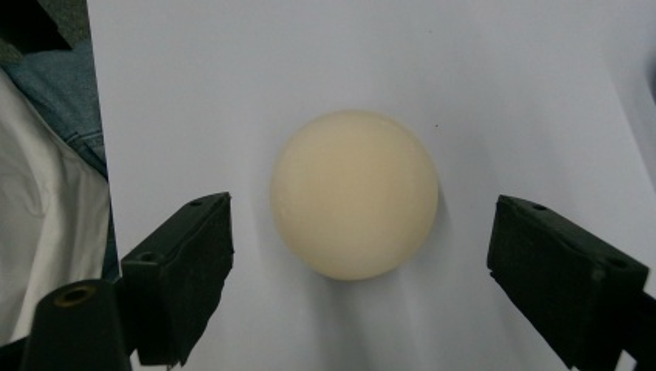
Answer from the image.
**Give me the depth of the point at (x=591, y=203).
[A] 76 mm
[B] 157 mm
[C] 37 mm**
[B]

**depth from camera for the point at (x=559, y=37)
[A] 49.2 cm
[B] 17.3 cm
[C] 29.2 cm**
[B]

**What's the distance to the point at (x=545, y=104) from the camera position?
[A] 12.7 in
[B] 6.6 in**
[B]

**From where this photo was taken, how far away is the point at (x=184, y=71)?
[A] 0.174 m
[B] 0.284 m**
[A]

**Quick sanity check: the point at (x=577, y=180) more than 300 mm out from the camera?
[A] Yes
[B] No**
[B]

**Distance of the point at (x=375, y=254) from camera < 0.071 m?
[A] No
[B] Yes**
[A]

